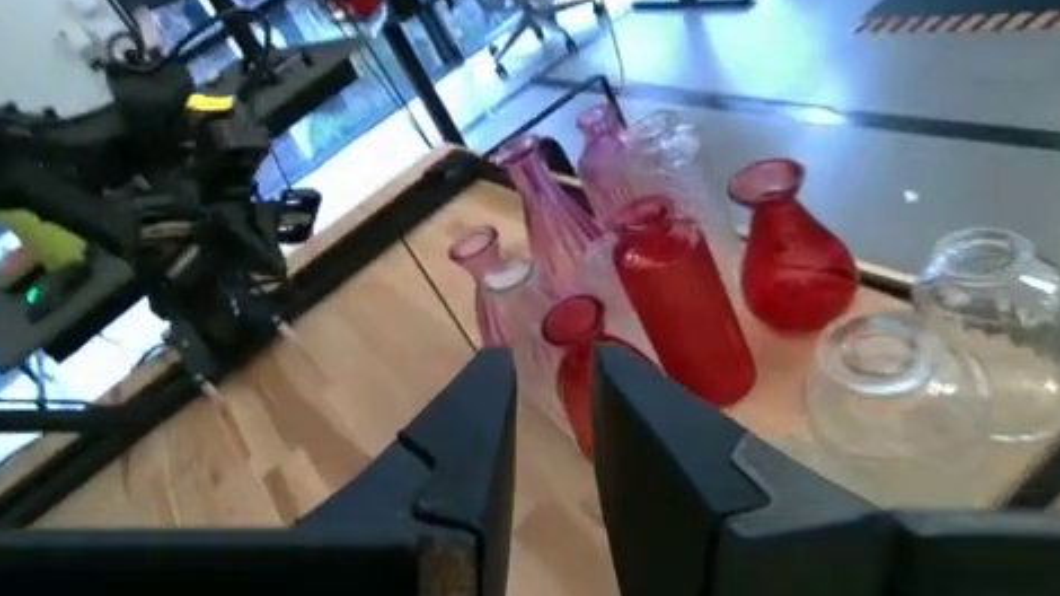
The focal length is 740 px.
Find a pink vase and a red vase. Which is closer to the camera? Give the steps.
Pink vase: at (598, 123), depth: about 53.1 cm
Red vase: at (799, 269), depth: about 43.8 cm
Comparison: 43.8 < 53.1
Answer: red vase
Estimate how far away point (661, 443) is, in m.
0.072
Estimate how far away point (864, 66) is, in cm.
236.5
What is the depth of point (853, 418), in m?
0.301
